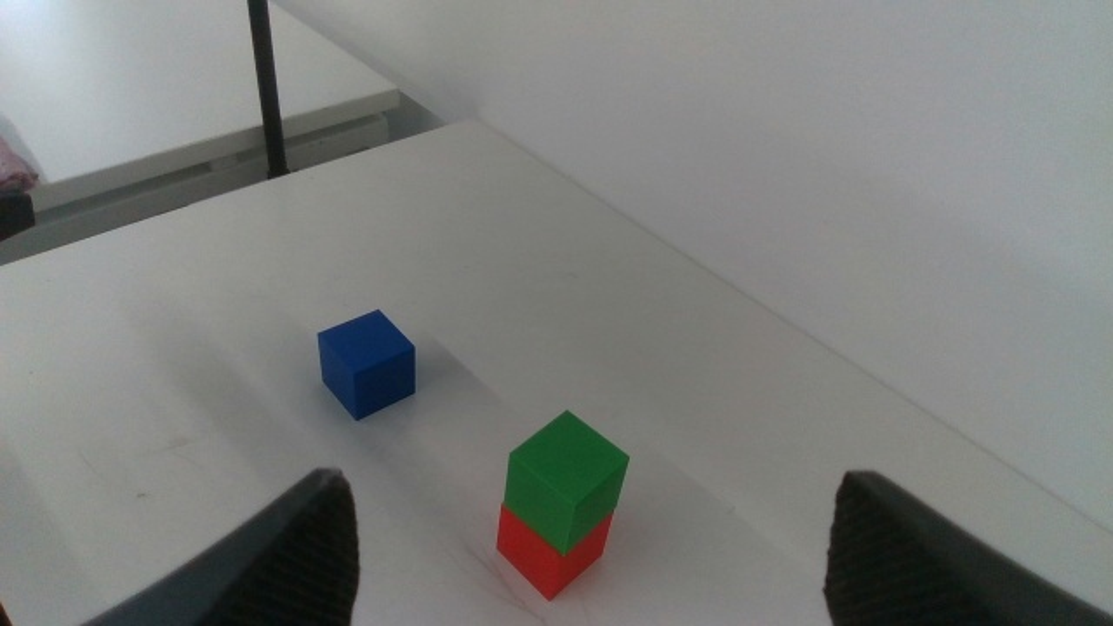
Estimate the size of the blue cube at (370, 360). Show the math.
Real span ≈ 7.1 cm
Endpoints: (326, 382), (409, 342)
Span in pixels = √((409 − 326)² + (382 − 342)²) = 92 px
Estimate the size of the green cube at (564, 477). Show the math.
Real span ≈ 6.7 cm
Endpoints: (527, 522), (600, 436)
Span in pixels = √((600 − 527)² + (522 − 436)²) = 113 px
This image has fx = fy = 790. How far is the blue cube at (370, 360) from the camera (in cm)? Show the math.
Depth = focal length × real span / span in pixels = 790 × 7.1 / 92 = 61.0 cm
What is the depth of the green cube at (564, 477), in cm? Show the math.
Depth = focal length × real span / span in pixels = 790 × 6.7 / 113 = 46.8 cm
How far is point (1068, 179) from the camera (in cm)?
52.2
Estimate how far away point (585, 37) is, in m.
0.764
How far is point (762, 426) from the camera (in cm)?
63.0
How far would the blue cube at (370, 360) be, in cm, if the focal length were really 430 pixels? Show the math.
Depth = focal length × real span / span in pixels = 430 × 7.1 / 92 = 33.2 cm
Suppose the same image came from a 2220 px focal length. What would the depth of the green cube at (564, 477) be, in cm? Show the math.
Depth = focal length × real span / span in pixels = 2220 × 6.7 / 113 = 131.6 cm
